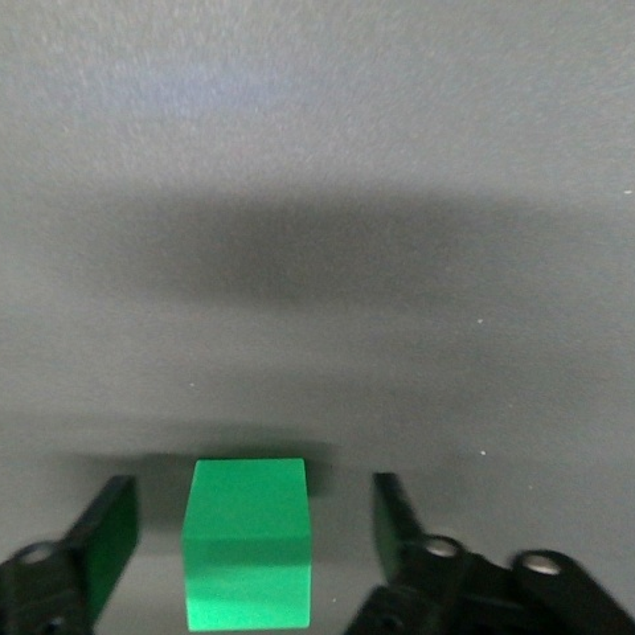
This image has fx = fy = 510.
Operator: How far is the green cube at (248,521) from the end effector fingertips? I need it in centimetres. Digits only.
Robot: 3.0
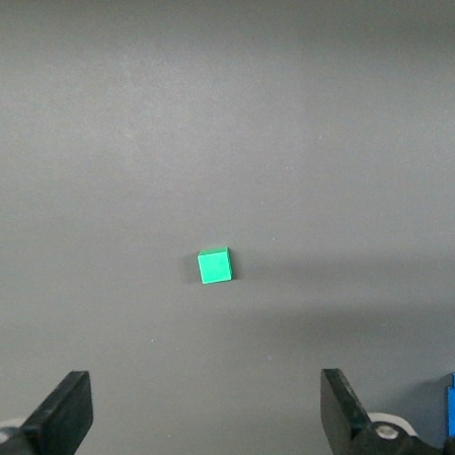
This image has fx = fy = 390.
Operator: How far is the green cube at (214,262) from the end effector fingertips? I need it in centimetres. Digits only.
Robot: 32.7
